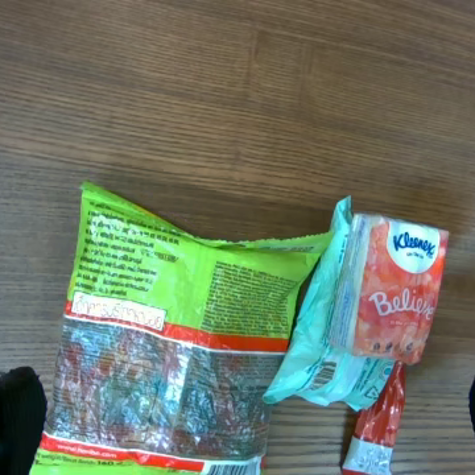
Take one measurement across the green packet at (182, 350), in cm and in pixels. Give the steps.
True size: about 12.1 cm
Endpoints: (62, 329), (277, 368)
Size in pixels = sqrt((277 - 62)^2 + (368 - 329)^2) = 219 px
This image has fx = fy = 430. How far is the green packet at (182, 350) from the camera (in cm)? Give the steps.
Depth = focal length * true size / size in pixels = 430 * 12.1 / 219 = 23.8 cm
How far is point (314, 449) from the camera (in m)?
0.289
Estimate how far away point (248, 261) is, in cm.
23.9
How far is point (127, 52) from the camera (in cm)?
24.4
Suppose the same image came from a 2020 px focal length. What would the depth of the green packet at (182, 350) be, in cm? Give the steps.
Depth = focal length * true size / size in pixels = 2020 * 12.1 / 219 = 111.6 cm
